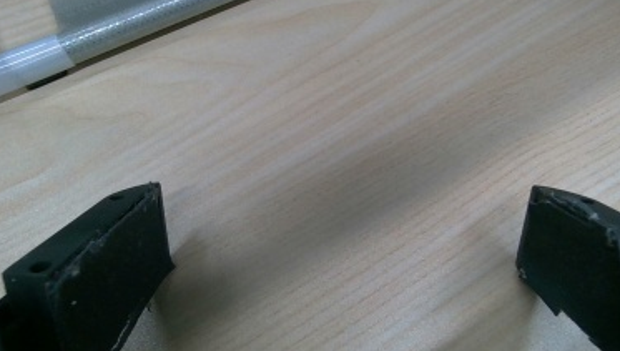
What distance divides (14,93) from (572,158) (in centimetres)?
18.8

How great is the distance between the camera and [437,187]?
0.110 meters

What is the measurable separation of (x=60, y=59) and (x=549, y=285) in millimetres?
157

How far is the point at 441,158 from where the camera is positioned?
0.376 feet

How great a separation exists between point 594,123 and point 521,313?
0.235 ft

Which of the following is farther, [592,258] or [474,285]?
[474,285]

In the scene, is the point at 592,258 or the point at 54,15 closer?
the point at 592,258

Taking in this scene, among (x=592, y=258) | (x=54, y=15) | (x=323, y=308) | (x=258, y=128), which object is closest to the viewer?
(x=592, y=258)

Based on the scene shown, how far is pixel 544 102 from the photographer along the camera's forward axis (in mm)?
124

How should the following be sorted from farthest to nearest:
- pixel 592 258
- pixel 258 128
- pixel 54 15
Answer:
pixel 54 15
pixel 258 128
pixel 592 258

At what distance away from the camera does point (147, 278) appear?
78mm

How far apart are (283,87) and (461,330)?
9.2cm

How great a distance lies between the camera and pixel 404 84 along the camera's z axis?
12.7 centimetres

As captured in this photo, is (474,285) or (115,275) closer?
(115,275)

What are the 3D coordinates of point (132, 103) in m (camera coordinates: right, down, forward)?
(-0.061, -0.024, 0.123)

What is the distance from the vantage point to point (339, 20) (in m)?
0.140

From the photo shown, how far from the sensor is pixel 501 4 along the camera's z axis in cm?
14.5

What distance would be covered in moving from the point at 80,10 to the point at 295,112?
0.309 ft

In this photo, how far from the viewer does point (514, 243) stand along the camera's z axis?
0.338ft

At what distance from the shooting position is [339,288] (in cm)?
9.8

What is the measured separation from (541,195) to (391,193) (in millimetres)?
41

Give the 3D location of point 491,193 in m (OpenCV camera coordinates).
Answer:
(0.055, 0.006, 0.110)

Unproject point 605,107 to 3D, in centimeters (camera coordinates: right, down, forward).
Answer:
(10.2, -2.3, 12.3)
